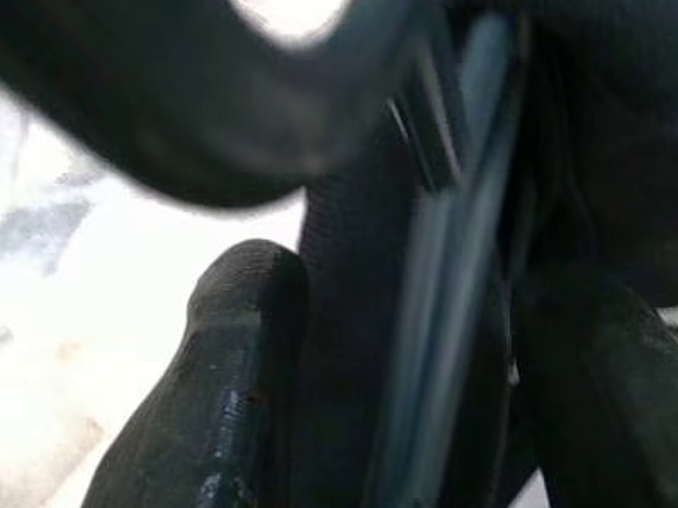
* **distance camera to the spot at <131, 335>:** 0.906 metres
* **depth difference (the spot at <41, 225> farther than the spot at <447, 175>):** 0.885 metres
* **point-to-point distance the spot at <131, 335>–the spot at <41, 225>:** 0.216 metres
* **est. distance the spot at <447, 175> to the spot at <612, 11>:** 0.030 metres
